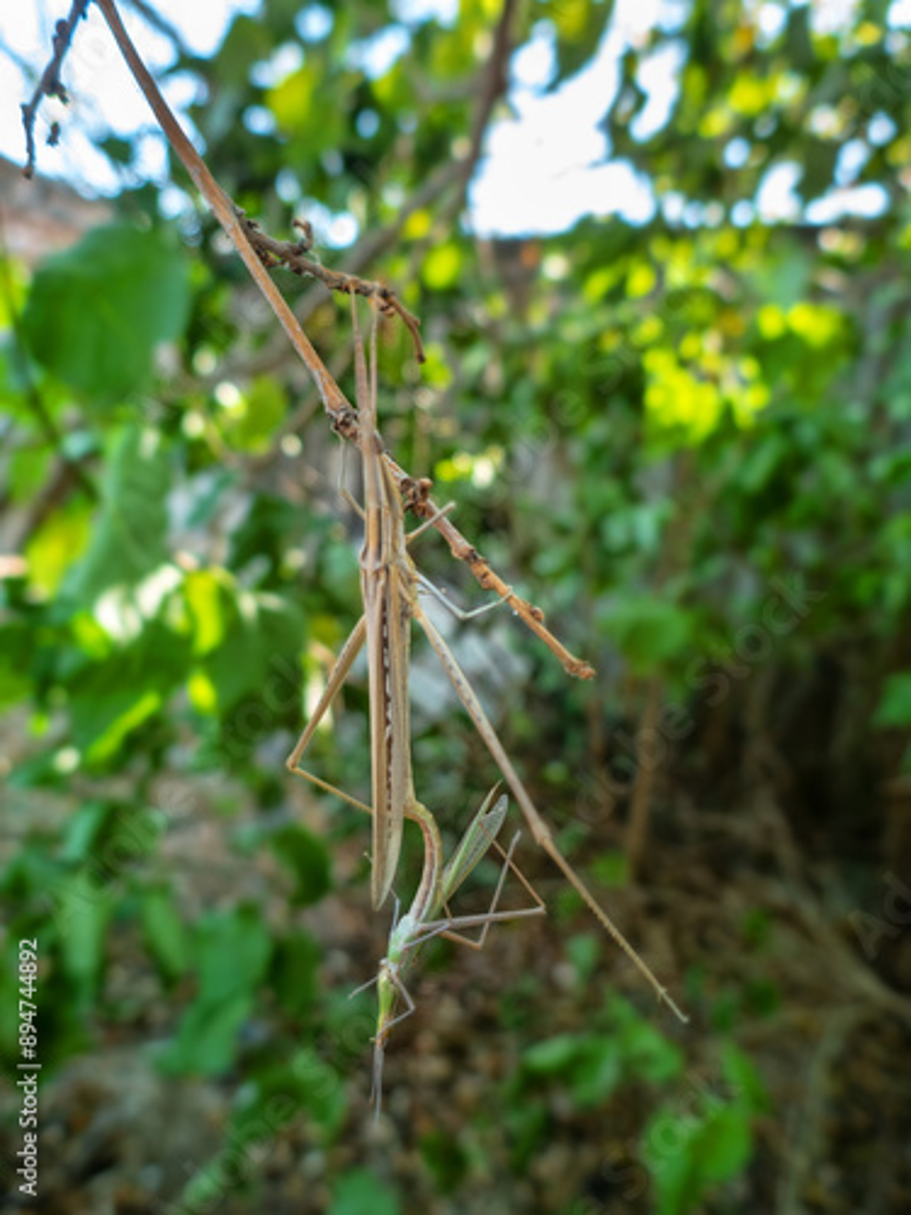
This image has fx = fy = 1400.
Is the mating insect pair seen at (x=397, y=720) small enough across to fit a 1 centimetre opening? No
Looking at the picture, what's the actual width of the green leaf seen at (x=108, y=309) (centimetres)? No need to be exact. Approx. 5 centimetres
how long is the thing, the mating insect pair seen at (x=397, y=720)
(in centimetres) No need to be exact. Approx. 11 centimetres
how far away is the green leaf seen at (x=108, y=309) from the camera in this shot
(in centimetres) No need to be exact. Approx. 37 centimetres
In the actual world, the mating insect pair seen at (x=397, y=720) is how far from the green leaf seen at (x=108, y=309) (centimetres)? No need to be exact. Approx. 20 centimetres
